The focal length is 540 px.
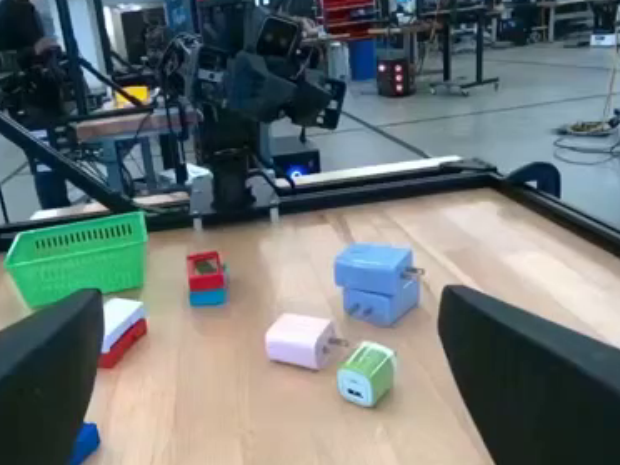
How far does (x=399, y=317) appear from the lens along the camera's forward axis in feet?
1.594

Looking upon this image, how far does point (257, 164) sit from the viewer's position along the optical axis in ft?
2.477

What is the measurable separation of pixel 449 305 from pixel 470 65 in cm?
573.6

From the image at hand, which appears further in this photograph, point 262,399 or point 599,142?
point 599,142

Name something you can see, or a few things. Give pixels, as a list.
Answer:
- person [25, 12]

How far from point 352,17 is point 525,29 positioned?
1578 mm

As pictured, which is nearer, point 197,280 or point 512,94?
point 197,280

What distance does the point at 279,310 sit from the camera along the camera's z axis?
51.2 centimetres

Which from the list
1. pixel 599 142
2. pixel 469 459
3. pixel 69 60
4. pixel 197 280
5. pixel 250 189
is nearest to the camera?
pixel 469 459

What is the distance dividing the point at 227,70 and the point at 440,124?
420.4 cm

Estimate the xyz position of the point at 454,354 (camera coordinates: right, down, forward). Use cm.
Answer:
(2.7, 2.3, 10.7)

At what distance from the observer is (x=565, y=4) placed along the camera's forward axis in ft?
16.510

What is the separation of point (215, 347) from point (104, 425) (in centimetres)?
11.6

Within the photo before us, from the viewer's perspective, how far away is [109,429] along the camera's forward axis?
0.368m

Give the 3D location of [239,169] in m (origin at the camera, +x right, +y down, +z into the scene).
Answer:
(-0.099, -0.087, 0.739)

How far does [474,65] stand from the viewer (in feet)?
17.690

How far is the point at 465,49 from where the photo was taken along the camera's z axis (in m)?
5.447

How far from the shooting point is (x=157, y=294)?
560mm
